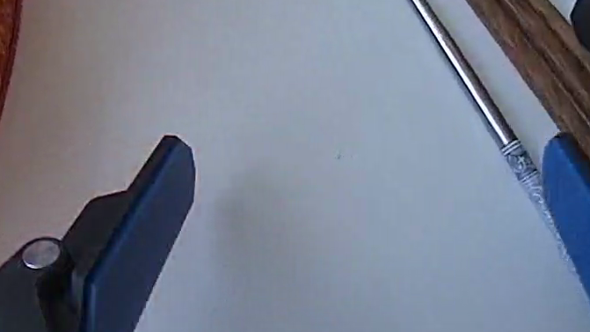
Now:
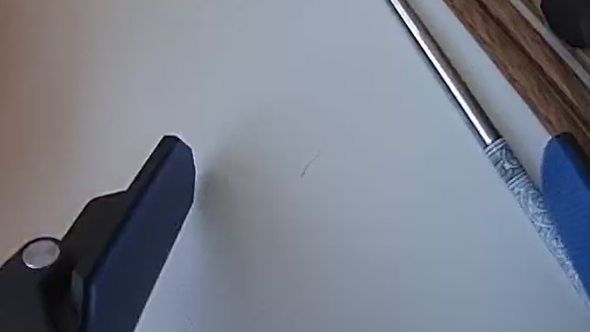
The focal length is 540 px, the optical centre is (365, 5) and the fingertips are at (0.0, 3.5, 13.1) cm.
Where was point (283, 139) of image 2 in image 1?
[306, 135]
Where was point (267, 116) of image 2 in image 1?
[289, 114]
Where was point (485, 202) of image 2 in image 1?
[500, 198]
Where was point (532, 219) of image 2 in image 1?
[543, 218]
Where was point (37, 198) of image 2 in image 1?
[61, 178]
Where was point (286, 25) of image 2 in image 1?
[318, 25]
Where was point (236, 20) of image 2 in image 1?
[269, 19]
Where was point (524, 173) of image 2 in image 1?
[536, 173]
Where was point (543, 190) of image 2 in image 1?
[545, 190]
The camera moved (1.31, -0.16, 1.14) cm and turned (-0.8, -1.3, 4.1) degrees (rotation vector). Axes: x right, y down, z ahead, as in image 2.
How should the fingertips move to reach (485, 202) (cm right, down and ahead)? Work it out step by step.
In image 1: (500, 198)
Lens distortion: too large to triangulate
Depth by eye ~ 12.0 cm
Right of the camera ~ 2.9 cm
Down from the camera ~ 4.7 cm
From the fingertips = (right, down, depth) - fingertips = (2.9, 4.7, 12.0) - (0.0, 3.5, 13.1) = (2.9, 1.2, -1.1) cm
Between the fingers? maybe
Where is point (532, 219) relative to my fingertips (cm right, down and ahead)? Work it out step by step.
In image 1: (543, 218)
Lens distortion: too large to triangulate
Depth by eye ~ 11.7 cm
Right of the camera ~ 4.0 cm
Down from the camera ~ 5.1 cm
From the fingertips = (right, down, depth) - fingertips = (4.0, 5.1, 11.7) - (0.0, 3.5, 13.1) = (4.0, 1.6, -1.4) cm
Between the fingers? maybe
